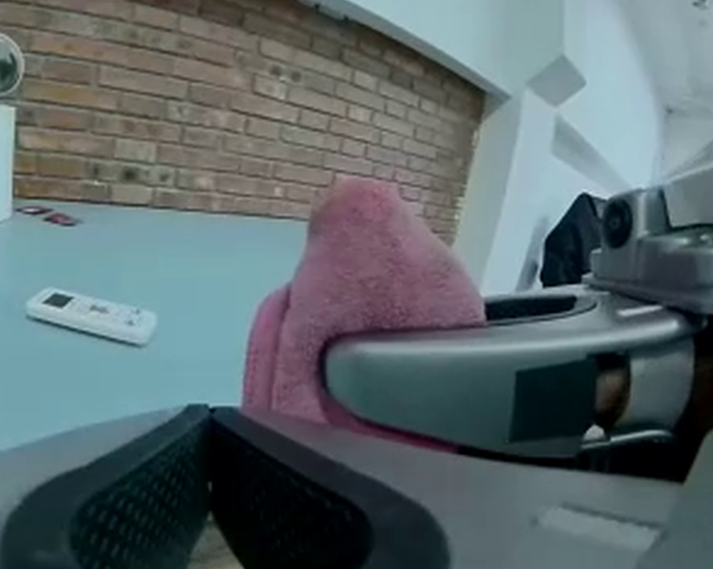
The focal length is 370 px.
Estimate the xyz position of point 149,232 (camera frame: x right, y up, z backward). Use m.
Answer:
(-0.392, 0.097, -0.628)

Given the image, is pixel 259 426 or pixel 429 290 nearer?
pixel 259 426

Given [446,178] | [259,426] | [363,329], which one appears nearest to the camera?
[259,426]

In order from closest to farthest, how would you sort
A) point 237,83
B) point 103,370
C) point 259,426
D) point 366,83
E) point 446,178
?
point 259,426, point 103,370, point 237,83, point 366,83, point 446,178

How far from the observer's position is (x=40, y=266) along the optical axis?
35.9 cm

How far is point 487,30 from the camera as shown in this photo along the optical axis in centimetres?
133.4

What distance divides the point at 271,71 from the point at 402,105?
56.7 cm

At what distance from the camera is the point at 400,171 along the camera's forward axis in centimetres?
141.4

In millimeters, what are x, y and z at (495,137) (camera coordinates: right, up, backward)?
(646, 622, -1643)

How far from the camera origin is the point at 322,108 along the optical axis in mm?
1080

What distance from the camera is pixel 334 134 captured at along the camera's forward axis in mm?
1144

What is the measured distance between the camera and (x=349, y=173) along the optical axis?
1.242m

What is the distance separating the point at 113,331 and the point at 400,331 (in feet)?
0.944

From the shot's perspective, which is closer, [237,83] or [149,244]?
[149,244]

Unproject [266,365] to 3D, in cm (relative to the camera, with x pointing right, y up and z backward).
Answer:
(-3.3, -3.2, -13.8)

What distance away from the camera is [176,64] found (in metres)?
0.732

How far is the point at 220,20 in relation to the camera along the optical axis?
76.6cm

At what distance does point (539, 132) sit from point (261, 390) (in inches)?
76.44

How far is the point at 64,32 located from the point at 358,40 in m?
0.902

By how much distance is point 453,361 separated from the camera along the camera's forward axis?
105 millimetres

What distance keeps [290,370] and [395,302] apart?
0.042 metres

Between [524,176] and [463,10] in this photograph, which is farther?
[524,176]

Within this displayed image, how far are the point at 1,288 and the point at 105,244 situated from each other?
234mm
